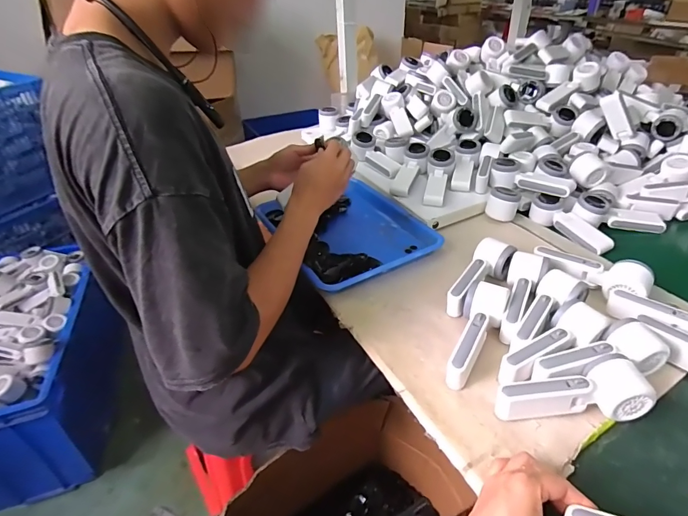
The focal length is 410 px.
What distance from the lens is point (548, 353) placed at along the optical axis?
478 mm

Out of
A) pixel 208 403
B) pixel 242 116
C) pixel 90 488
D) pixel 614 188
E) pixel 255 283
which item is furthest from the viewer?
pixel 242 116

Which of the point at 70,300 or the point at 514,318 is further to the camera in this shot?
the point at 70,300

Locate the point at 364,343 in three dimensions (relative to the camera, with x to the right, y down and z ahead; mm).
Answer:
(30, 119, 563)

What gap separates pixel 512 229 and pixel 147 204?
62.8 cm

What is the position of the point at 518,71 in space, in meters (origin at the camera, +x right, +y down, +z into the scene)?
(0.443, -0.471, 0.991)

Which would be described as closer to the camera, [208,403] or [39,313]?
[208,403]

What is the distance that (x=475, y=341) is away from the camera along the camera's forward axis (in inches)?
19.75

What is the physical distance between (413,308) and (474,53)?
0.84 metres

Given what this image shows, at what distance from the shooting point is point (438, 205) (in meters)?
0.78

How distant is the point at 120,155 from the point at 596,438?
0.56 metres

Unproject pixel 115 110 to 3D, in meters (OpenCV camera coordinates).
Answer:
(-0.202, -0.132, 0.375)

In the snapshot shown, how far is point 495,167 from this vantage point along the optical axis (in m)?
0.83

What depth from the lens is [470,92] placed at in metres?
0.99

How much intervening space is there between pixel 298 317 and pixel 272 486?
0.33 m

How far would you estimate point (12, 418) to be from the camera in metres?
0.97

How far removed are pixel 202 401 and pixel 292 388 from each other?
135mm

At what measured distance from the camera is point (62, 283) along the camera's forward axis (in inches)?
49.76

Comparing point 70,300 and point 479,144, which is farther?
point 70,300

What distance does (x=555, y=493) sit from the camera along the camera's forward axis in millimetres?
348

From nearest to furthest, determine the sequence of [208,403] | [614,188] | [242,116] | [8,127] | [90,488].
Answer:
1. [208,403]
2. [614,188]
3. [90,488]
4. [8,127]
5. [242,116]

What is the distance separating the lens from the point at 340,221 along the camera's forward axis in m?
0.86

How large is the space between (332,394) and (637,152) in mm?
825
